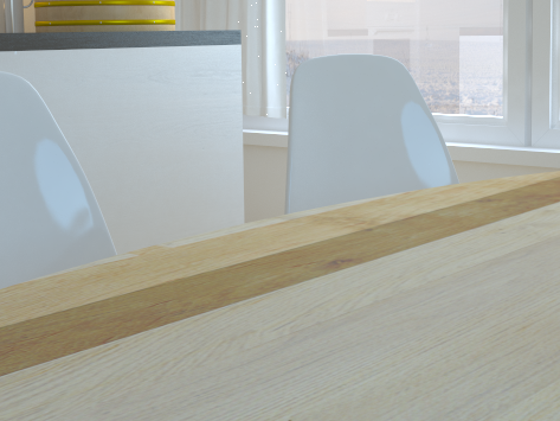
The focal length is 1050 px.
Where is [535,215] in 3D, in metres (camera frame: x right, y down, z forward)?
(0.30, 0.01, 1.23)

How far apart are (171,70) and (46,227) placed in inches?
49.1

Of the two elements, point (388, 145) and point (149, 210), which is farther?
point (149, 210)

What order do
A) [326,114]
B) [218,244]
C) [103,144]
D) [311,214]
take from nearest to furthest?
[218,244]
[311,214]
[326,114]
[103,144]

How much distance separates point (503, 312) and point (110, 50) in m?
1.83

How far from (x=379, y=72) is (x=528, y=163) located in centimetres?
157

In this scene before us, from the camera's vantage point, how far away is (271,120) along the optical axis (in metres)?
4.24

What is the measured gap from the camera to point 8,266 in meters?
1.42

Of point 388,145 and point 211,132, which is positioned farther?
point 211,132

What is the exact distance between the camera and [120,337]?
0.77m

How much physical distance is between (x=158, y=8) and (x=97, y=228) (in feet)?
4.36

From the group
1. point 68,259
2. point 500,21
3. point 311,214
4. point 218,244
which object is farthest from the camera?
point 500,21

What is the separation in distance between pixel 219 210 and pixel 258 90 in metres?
1.32

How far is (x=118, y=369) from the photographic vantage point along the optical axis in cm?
70

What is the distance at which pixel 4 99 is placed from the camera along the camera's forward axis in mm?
1446

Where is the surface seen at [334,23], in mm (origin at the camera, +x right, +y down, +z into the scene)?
(210, -723, 4012)

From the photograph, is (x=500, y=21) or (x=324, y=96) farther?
(x=500, y=21)

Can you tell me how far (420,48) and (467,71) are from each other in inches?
8.2

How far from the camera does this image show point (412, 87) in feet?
6.60

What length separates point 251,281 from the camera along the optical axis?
930 mm

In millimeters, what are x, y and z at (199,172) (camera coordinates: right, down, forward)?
(-213, -101, 2775)

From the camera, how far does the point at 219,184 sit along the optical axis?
2.84 m

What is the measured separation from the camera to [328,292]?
888mm
